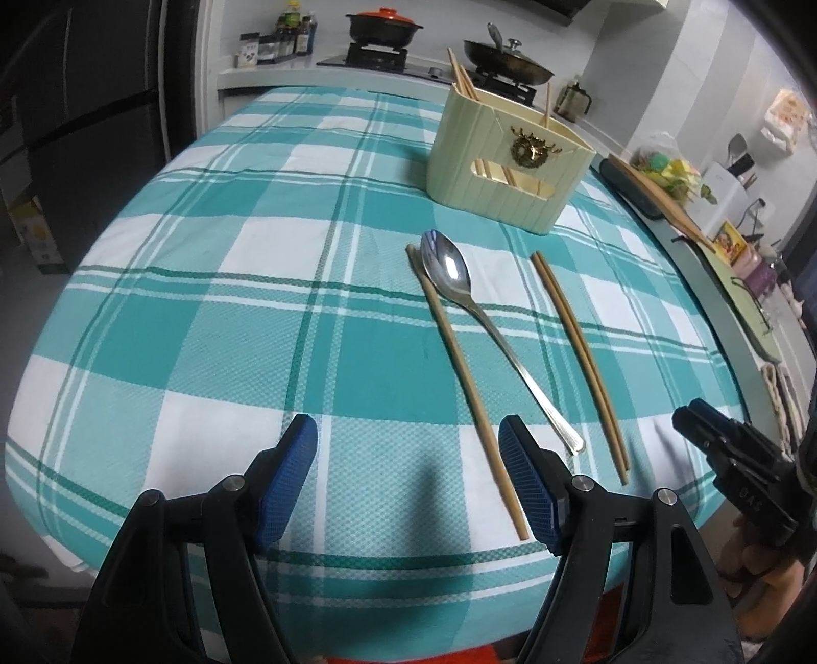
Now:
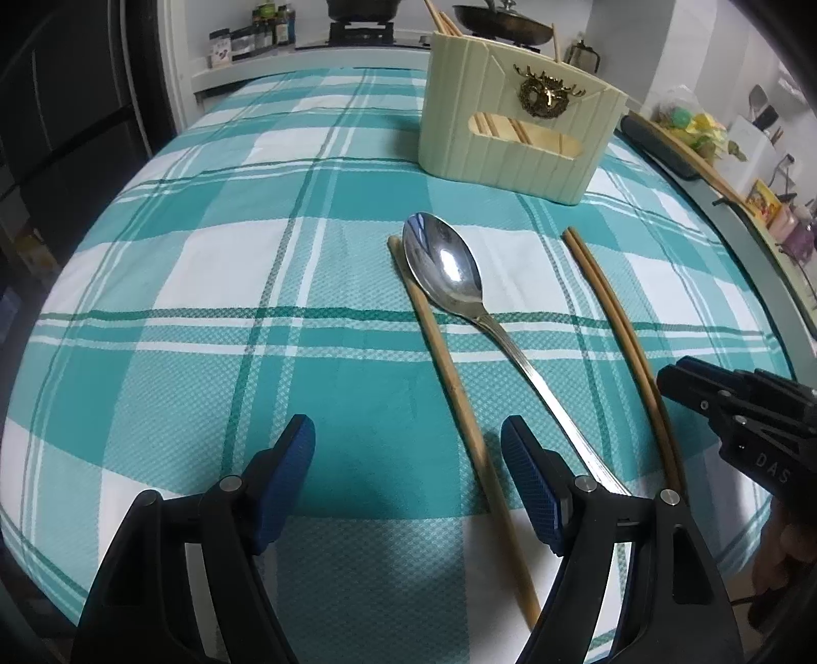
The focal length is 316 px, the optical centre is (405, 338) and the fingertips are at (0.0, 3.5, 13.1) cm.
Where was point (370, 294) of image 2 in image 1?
[395, 281]
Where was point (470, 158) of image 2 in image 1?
[468, 192]
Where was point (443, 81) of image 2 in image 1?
[456, 134]
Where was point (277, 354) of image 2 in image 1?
[331, 312]
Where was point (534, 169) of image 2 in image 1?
[515, 205]
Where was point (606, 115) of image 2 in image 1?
[576, 168]
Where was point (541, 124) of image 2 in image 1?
[524, 172]
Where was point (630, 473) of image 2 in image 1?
[575, 418]
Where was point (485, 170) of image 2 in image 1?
[477, 203]
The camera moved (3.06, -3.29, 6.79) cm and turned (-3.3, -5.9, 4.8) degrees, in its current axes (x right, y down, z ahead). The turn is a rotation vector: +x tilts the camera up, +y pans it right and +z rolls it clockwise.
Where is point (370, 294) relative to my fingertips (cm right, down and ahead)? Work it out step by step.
Same point in image 1: (395, 281)
Lens distortion: small
With the camera's turn undone = (395, 281) rotated by (3.3, 5.9, -4.8) degrees = (422, 262)
Shift in x = 422 - 370 = 52 px
Pixels from centre = 422 - 405 = 17 px
Depth = (focal length × move right - pixels from centre × move ahead) / shift = (316 × 3.06 - 17 × 6.79) / 52 = (966.96 - 115.43) / 52 = 851.53 / 52 = 16.4 cm
Right of the camera = (x - centre x) × depth / focal length = (370 - 405) × 16.4 / 316 = -1.8 cm
Down from the camera = (y - centre y) × depth / focal length = (294 - 338) × 16.4 / 316 = -2.3 cm
Offset = (right, down, depth) - fingertips = (-1.8, -2.3, 16.4) - (0.0, 3.5, 13.1) = (-1.8, -5.8, 3.3) cm
Would the fingertips close on that exact spot? no
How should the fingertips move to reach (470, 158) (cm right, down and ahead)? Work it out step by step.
Same point in image 1: (468, 192)
Lens distortion: too large to triangulate
Estimated depth ≈ 21.8 cm
Right of the camera ≈ 5.2 cm
Down from the camera ≈ -14.3 cm
Offset = (right, down, depth) - fingertips = (5.2, -14.3, 21.8) - (0.0, 3.5, 13.1) = (5.2, -17.8, 8.7) cm
Would the fingertips close on that exact spot? no
